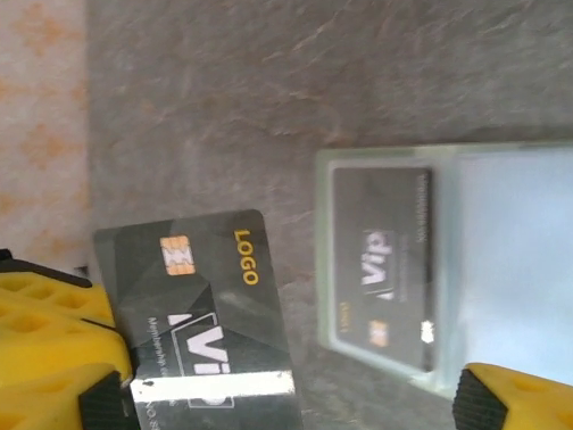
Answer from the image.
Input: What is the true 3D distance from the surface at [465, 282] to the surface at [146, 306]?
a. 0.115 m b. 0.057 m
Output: a. 0.115 m
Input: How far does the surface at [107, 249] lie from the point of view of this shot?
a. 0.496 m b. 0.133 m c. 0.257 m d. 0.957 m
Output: b. 0.133 m
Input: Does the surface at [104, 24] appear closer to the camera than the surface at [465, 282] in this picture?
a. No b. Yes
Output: a. No
